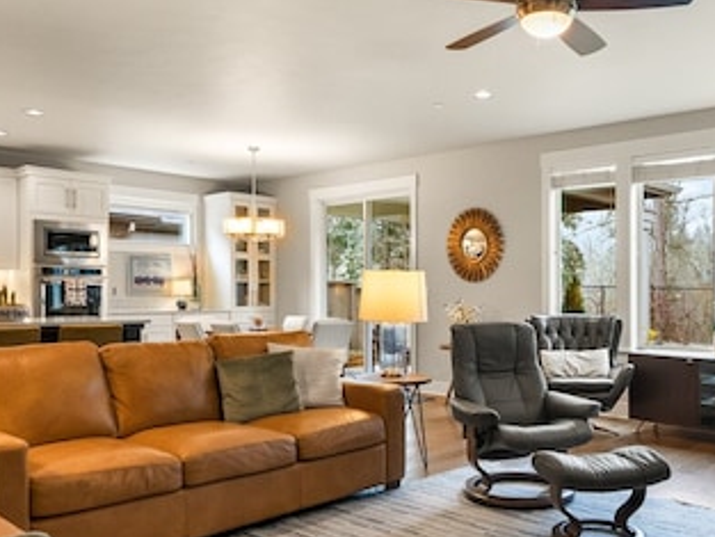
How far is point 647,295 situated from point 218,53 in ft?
12.9

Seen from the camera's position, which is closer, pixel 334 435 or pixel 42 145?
pixel 334 435

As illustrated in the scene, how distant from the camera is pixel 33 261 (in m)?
7.91

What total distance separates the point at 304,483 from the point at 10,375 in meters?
1.41

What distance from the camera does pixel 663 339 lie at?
581 cm

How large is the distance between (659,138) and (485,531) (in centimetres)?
400

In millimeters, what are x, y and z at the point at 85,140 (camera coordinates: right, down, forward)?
(-2574, -1208, 7596)

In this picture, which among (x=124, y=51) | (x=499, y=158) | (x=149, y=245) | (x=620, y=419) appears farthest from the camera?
(x=149, y=245)

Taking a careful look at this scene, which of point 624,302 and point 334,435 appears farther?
point 624,302

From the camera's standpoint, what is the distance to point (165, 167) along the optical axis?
906 cm

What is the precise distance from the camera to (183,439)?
134 inches

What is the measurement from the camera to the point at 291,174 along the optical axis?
9.41 metres

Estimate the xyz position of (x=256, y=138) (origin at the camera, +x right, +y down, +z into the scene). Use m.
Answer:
(-0.91, -1.23, 7.23)

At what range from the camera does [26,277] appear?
793 cm

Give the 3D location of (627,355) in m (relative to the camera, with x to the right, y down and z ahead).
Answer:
(2.33, 0.74, 5.70)

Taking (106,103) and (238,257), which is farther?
(238,257)

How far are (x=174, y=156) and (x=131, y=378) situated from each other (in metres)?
4.96

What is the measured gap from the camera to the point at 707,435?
5.11 m

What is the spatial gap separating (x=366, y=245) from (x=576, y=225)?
9.55 feet

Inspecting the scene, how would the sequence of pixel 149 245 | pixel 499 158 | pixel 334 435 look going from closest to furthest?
pixel 334 435 < pixel 499 158 < pixel 149 245

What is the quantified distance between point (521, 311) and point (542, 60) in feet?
9.20

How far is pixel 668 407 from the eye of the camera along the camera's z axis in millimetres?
5045

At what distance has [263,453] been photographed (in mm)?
3425
